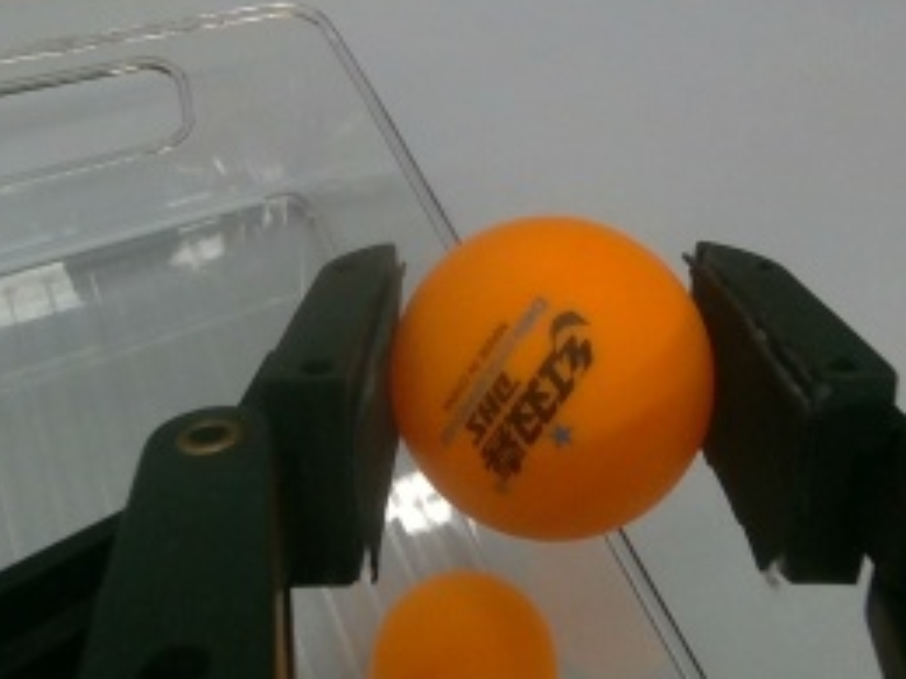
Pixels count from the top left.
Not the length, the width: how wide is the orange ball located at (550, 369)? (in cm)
3.6 centimeters.
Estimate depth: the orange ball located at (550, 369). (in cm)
8.0 centimeters.
